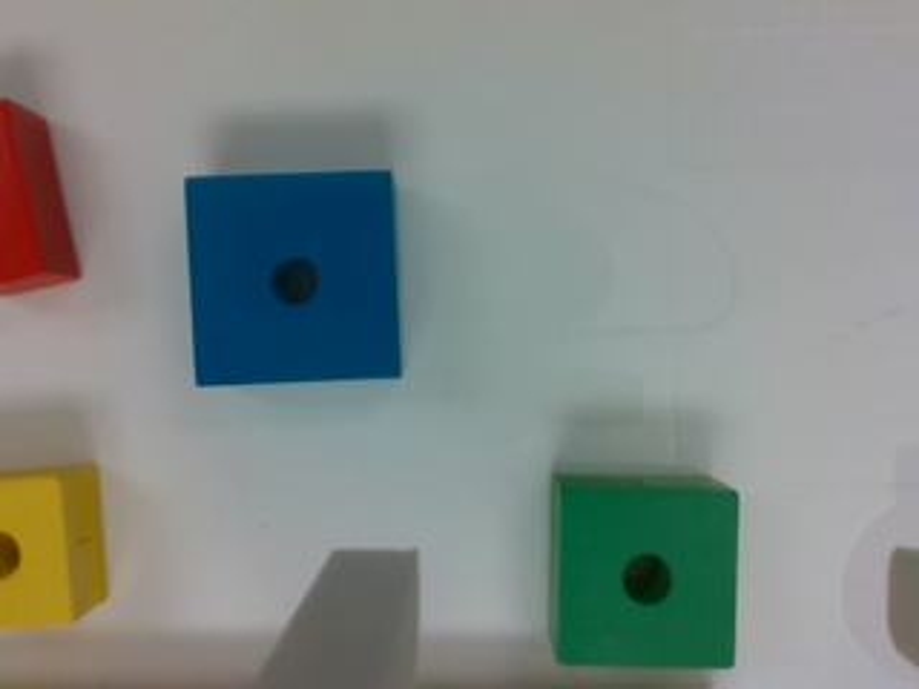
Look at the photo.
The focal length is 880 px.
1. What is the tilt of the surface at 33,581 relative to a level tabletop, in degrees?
4
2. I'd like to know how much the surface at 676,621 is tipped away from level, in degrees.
2
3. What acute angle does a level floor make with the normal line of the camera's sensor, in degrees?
89
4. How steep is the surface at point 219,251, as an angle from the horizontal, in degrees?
1
